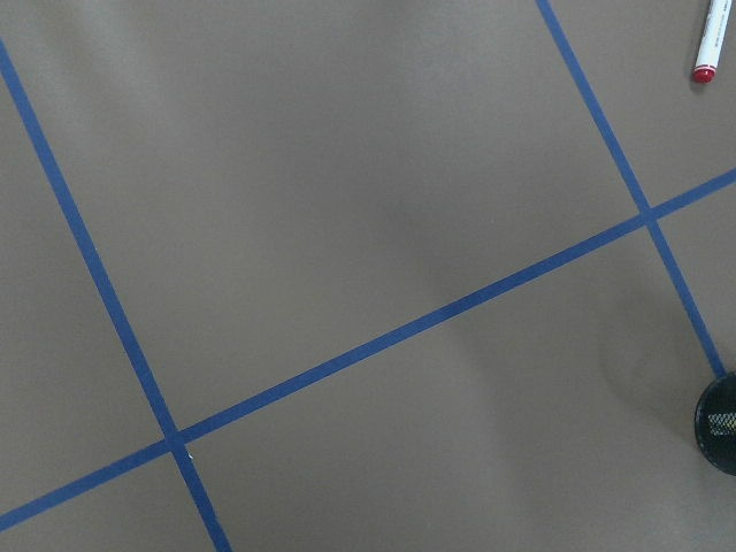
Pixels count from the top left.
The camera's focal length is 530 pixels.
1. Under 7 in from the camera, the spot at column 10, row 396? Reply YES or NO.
NO
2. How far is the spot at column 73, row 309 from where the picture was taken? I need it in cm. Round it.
38
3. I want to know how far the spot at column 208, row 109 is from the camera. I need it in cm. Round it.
40
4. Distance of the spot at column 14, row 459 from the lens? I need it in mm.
375
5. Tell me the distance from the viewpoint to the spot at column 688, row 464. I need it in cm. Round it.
42
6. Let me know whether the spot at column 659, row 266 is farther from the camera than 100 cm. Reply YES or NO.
NO
